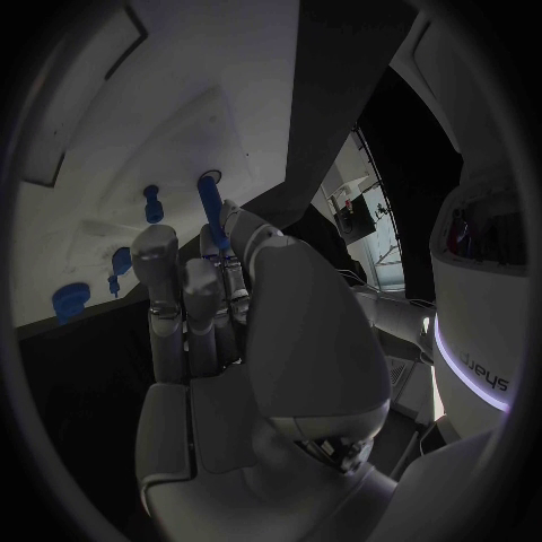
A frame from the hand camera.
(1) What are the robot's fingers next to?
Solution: The fingers are next to a long blue peg on the white surface.
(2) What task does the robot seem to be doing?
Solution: Handling blue pegs on a white board
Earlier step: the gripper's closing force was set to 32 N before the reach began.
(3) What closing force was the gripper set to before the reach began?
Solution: 32 N
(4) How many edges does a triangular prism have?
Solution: A triangular prism has nine edges.
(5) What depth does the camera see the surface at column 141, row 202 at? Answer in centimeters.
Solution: 9.0 cm
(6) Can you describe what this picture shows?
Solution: A dim fisheye view shows a grey robotic hand reaching toward blue pieces on a white surface, with part of a white robot on the right.
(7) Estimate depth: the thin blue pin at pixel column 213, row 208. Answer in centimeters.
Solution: 12.1 cm
